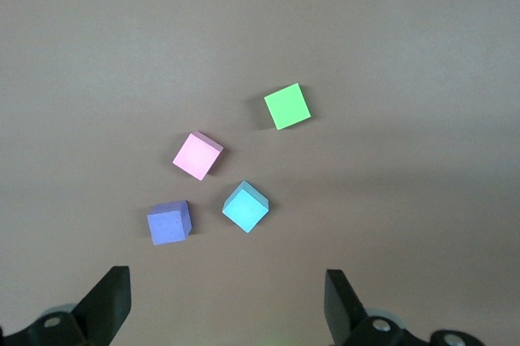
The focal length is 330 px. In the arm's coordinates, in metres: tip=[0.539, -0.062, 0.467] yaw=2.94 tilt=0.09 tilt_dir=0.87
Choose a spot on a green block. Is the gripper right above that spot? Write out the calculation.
Green block: pixel (286, 105)
Where the gripper would land: (253, 152)
Offset right in the picture ≈ 0.058 m
Offset up in the picture ≈ 0.088 m
Picture right, in the arm's axes = (cos(yaw), sin(yaw)) = (cos(2.94), sin(2.94)) = (-0.980, 0.200)
Picture up, in the arm's axes = (-sin(yaw), cos(yaw)) = (-0.200, -0.980)
Move = offset right * picture right + offset up * picture up = 0.058 * (-0.980, 0.200) + 0.088 * (-0.200, -0.980) = (-0.074, -0.075) m
Goal = tip + move = (0.539, -0.062) + (-0.074, -0.075) = (0.465, -0.137) m
Distance to move = sqrt((-0.074)^2 + (-0.075)^2) = 0.105 m
Lined up (within 0.02 m)? 0.105 >= 0.02, so no
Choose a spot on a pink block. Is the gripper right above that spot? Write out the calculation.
Pink block: pixel (199, 152)
Where the gripper would land: (253, 152)
Offset right in the picture ≈ -0.092 m
Offset up in the picture ≈ 0.011 m
Picture right, in the arm's axes = (cos(yaw), sin(yaw)) = (cos(2.94), sin(2.94)) = (-0.980, 0.200)
Picture up, in the arm's axes = (-sin(yaw), cos(yaw)) = (-0.200, -0.980)
Move = offset right * picture right + offset up * picture up = -0.092 * (-0.980, 0.200) + 0.011 * (-0.200, -0.980) = (0.088, -0.029) m
Goal = tip + move = (0.539, -0.062) + (0.088, -0.029) = (0.627, -0.091) m
Distance to move = sqrt(0.088^2 + (-0.029)^2) = 0.093 m
Lined up (within 0.02 m)? 0.093 >= 0.02, so no
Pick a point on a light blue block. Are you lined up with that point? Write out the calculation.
Light blue block: pixel (247, 206)
Where the gripper would land: (253, 152)
Offset right in the picture ≈ -0.012 m
Offset up in the picture ≈ -0.088 m
Picture right, in the arm's axes = (cos(yaw), sin(yaw)) = (cos(2.94), sin(2.94)) = (-0.980, 0.200)
Picture up, in the arm's axes = (-sin(yaw), cos(yaw)) = (-0.200, -0.980)
Move = offset right * picture right + offset up * picture up = -0.012 * (-0.980, 0.200) + (-0.088) * (-0.200, -0.980) = (0.029, 0.084) m
Goal = tip + move = (0.539, -0.062) + (0.029, 0.084) = (0.568, 0.022) m
Distance to move = sqrt(0.029^2 + 0.084^2) = 0.089 m
Lined up (within 0.02 m)? 0.089 >= 0.02, so no
